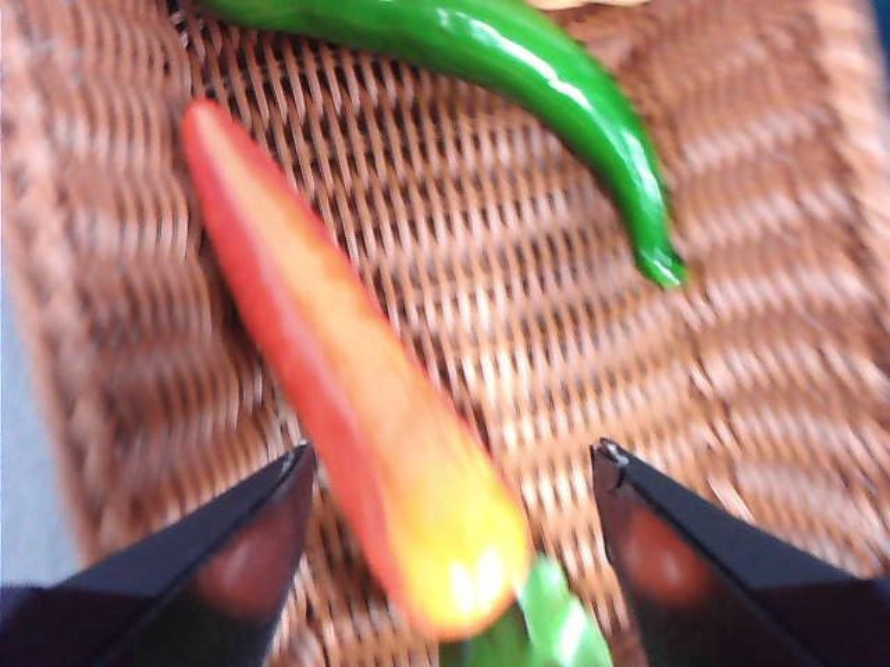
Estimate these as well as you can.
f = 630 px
> To set a cup at the far right of the pair in the image, next to which object should it go, the long green pepper @ <529, 71> or the carrot?
the long green pepper
> Suppose the long green pepper @ <529, 71> gets carried past the carrot to its far side. Would it go left or right across the image?
left
